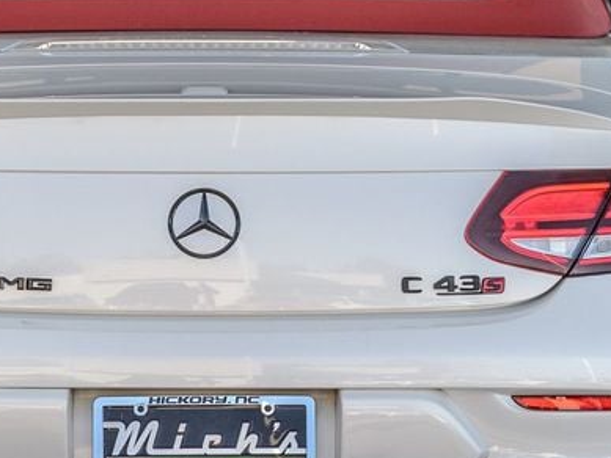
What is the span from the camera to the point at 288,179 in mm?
5660

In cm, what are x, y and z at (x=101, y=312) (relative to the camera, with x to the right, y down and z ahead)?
(-30, 12, 563)

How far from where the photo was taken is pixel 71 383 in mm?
5554

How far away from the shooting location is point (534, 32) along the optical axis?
717 centimetres

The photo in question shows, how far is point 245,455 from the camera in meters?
5.60

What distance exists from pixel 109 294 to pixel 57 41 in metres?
1.03

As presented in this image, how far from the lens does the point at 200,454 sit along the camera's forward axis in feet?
18.4

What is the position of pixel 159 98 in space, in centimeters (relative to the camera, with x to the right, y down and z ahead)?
(-22, -20, 580)

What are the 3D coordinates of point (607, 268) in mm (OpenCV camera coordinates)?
(442, 59, 5711)

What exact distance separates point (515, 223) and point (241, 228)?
40 centimetres

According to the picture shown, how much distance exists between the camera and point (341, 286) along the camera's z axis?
5.63m

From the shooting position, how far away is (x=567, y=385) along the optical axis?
561cm

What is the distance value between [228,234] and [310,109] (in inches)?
9.6

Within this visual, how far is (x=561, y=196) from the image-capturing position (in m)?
5.70

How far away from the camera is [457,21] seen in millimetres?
7192
